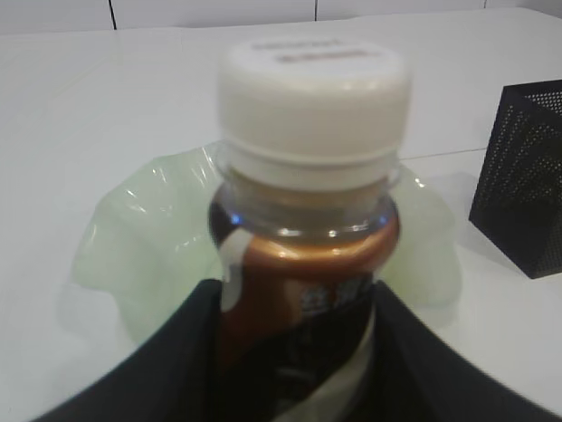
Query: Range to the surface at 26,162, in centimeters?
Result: Roughly 43.9 centimeters.
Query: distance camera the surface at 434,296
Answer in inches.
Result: Roughly 8.7 inches.
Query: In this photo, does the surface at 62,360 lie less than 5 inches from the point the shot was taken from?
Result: No.
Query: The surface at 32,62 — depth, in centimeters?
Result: Roughly 69.9 centimeters.
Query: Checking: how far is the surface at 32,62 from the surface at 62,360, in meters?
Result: Roughly 0.609 meters.
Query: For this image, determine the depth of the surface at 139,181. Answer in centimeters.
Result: Roughly 30.9 centimeters.
